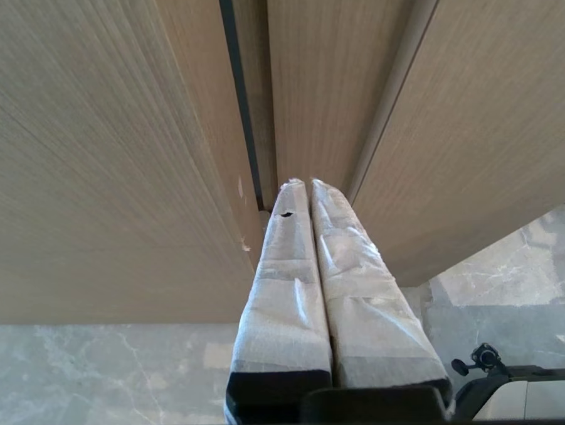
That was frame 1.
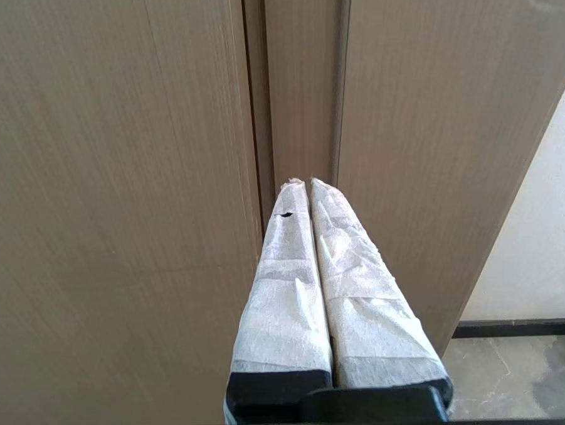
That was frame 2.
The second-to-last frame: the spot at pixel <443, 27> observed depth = 15 cm
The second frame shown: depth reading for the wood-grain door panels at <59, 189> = 32 cm
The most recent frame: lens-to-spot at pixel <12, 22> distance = 24 cm
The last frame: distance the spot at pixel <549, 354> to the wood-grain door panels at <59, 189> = 91 cm
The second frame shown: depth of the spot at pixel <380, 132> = 35 cm
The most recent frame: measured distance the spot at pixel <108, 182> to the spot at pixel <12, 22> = 12 cm
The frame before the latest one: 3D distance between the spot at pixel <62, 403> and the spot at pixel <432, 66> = 72 cm
